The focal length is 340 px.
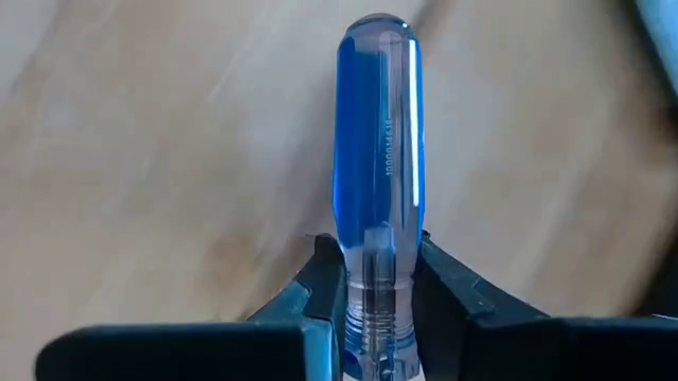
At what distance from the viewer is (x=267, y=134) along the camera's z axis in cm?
10.5

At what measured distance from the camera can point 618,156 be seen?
132mm

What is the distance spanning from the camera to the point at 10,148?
0.092m

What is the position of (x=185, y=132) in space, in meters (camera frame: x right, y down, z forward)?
(-0.047, -0.018, 0.100)

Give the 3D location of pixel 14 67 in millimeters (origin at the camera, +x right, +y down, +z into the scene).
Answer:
(-89, -34, 91)

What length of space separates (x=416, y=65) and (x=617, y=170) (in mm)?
103

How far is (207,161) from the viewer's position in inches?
4.01

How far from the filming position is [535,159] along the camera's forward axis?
4.91 inches

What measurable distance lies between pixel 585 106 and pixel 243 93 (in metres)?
0.124

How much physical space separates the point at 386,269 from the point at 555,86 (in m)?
0.099

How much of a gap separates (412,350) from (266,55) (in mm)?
93

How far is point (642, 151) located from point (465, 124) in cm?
7.8

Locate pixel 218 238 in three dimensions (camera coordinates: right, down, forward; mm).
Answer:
(-38, 14, 103)

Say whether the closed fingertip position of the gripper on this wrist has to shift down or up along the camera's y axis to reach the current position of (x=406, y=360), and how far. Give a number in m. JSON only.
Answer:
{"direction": "down", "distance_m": 0.023}

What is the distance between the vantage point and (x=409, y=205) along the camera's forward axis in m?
0.082

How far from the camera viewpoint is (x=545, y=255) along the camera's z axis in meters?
0.127

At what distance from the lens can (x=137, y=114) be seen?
0.320ft

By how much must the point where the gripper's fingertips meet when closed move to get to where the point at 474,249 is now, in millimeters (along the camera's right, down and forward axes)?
(35, 1, 11)

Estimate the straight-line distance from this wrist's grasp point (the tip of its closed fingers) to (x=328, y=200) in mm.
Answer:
22

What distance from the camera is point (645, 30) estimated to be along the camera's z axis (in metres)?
0.133

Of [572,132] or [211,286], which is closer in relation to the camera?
[211,286]

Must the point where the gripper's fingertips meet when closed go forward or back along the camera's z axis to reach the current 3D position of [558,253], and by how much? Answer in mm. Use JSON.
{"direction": "forward", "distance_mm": 19}

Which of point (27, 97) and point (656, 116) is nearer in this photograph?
point (27, 97)

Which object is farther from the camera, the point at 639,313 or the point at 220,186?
the point at 639,313
